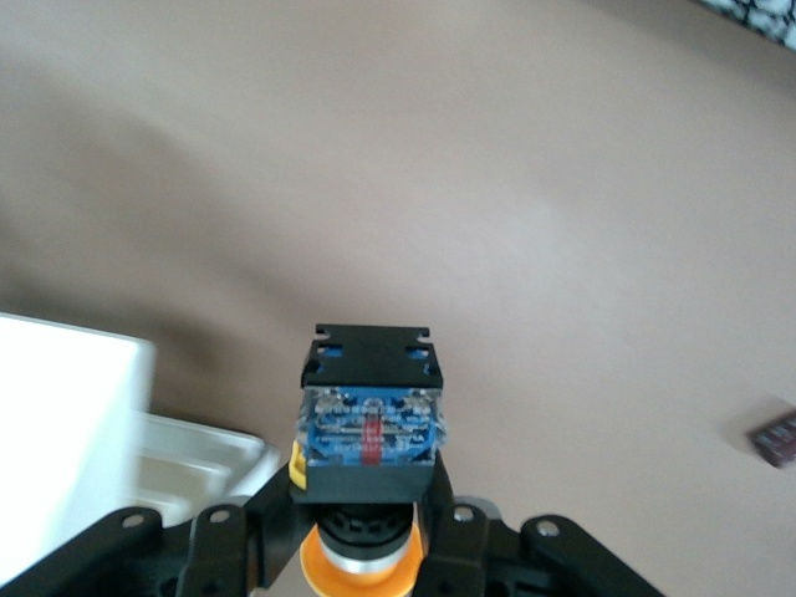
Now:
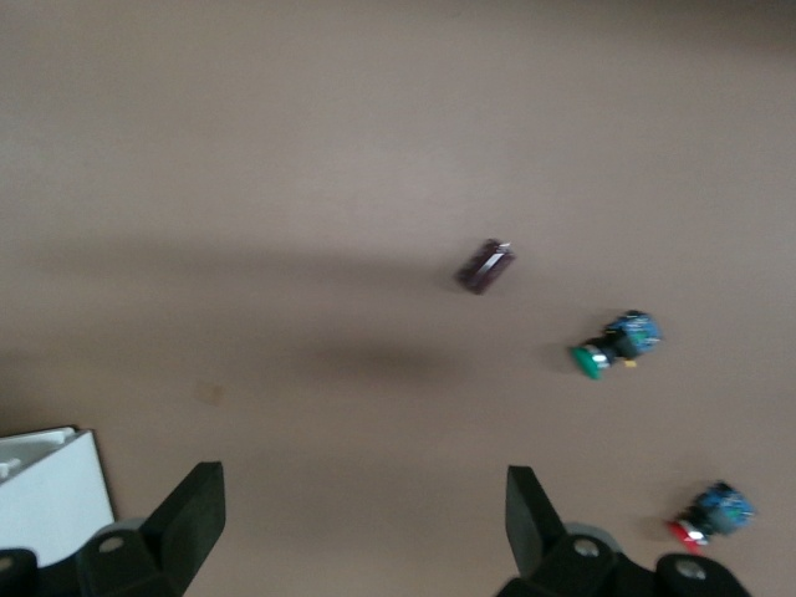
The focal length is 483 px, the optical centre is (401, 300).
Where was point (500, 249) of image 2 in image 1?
out of view
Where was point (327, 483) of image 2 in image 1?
out of view
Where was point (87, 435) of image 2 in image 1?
[279, 453]
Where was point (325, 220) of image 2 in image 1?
[636, 321]
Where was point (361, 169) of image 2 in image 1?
[697, 284]
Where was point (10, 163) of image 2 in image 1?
[329, 140]
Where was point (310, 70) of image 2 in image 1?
[686, 165]
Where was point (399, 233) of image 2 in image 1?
[710, 364]
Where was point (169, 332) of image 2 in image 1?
hidden
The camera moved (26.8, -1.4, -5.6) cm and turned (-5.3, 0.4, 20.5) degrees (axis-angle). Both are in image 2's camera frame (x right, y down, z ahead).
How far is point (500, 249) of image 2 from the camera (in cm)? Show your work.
In image 1: out of view, so can't triangulate
Depth by eye ≈ 45.8 cm
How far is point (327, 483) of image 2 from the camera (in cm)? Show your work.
In image 1: out of view, so can't triangulate
Depth by eye ≈ 52.5 cm
